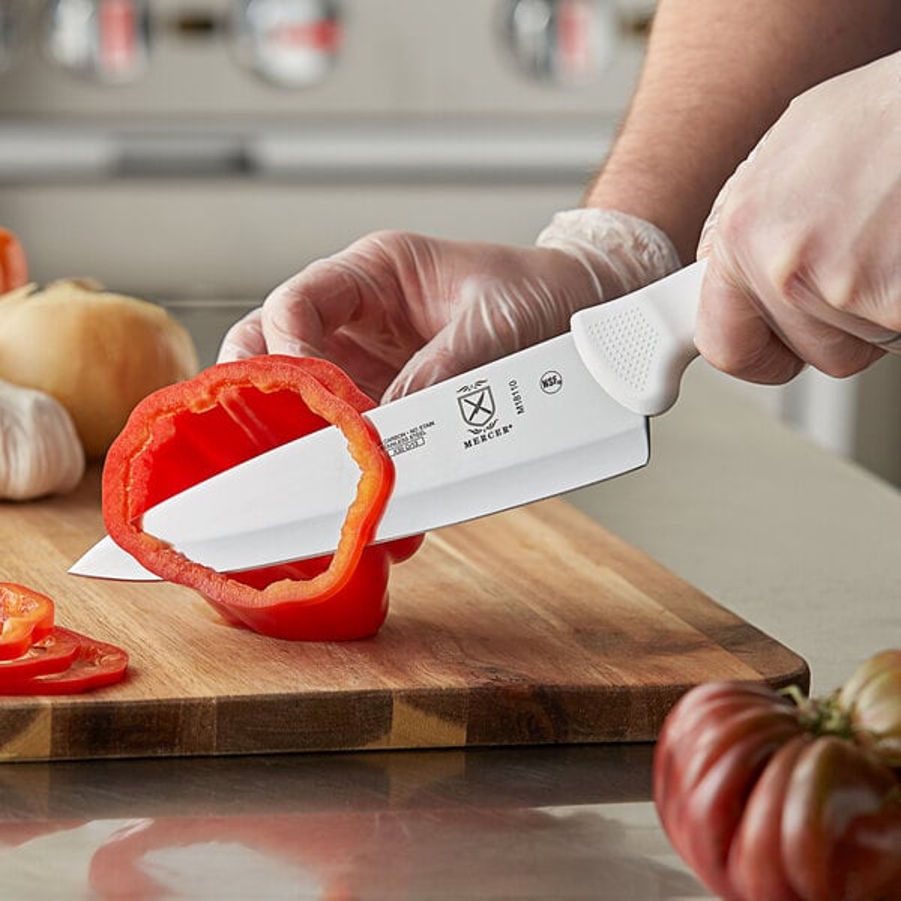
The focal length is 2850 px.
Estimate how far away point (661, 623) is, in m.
1.083
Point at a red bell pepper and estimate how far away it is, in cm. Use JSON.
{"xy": [232, 439], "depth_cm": 108.8}
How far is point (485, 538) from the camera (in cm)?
120.0
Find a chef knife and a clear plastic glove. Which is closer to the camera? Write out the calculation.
Chef knife: pixel (452, 442), depth ≈ 104.5 cm
Clear plastic glove: pixel (449, 299), depth ≈ 117.0 cm
Compare the depths: 104.5 < 117.0
Answer: chef knife
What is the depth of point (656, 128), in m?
1.280
